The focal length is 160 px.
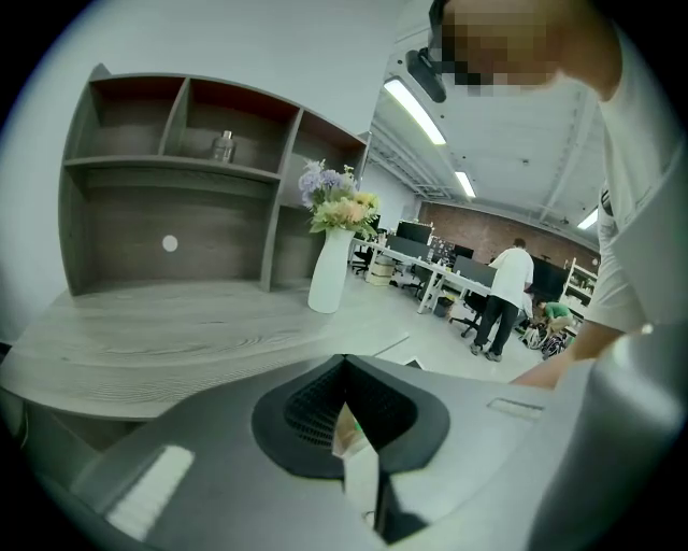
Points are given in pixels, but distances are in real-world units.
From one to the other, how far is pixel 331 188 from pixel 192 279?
504mm

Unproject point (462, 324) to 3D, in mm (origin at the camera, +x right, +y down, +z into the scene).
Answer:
(1927, 790, 2185)

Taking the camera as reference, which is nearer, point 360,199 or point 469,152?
point 360,199

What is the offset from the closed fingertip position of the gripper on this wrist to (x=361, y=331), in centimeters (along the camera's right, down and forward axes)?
(4.2, 9.1, 28.6)

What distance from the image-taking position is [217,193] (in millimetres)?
374

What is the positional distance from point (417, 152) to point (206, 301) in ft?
12.913

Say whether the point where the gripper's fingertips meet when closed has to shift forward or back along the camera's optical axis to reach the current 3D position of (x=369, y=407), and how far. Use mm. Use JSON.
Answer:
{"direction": "back", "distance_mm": 33}

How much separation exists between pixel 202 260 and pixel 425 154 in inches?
153.74

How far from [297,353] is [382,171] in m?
4.567

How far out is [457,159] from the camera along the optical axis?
235.8cm

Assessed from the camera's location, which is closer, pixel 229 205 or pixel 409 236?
pixel 229 205

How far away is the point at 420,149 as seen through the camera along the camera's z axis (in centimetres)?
249.5

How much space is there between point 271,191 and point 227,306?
1.159ft

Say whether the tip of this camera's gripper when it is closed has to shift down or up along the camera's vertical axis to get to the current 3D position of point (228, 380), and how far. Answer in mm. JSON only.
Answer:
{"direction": "down", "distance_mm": 104}

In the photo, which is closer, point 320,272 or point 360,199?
point 360,199

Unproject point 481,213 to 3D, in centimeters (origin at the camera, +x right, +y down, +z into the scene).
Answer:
(383.0, -169.7, 350.7)

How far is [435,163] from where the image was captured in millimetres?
2806

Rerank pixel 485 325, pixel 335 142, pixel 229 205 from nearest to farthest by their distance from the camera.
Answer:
pixel 229 205 → pixel 335 142 → pixel 485 325

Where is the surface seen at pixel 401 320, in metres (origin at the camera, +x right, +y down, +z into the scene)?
(0.771, 0.586, 1.996)

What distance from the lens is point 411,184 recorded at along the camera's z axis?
3.971 metres

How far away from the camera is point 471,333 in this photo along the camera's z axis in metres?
1.926

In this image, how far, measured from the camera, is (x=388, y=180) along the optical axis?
392.8 cm

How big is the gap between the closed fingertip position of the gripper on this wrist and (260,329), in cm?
27.9

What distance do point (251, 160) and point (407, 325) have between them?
6.821 feet

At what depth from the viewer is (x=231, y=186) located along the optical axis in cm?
38.7

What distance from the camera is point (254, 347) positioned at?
0.872 feet

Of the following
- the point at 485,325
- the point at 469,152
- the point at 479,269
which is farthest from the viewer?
the point at 469,152
